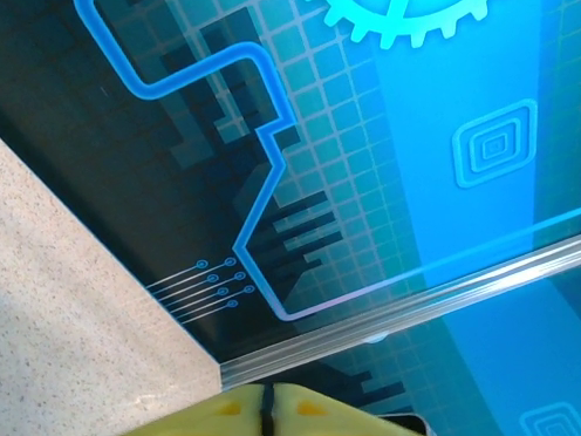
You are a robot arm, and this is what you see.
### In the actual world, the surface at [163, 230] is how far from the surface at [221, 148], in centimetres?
15.1

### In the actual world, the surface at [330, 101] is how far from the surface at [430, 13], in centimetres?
13.9

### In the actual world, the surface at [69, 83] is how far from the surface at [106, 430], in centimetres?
36.3

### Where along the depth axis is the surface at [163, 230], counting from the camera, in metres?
0.626

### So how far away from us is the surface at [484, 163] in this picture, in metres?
0.670

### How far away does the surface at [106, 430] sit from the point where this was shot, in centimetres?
44.2

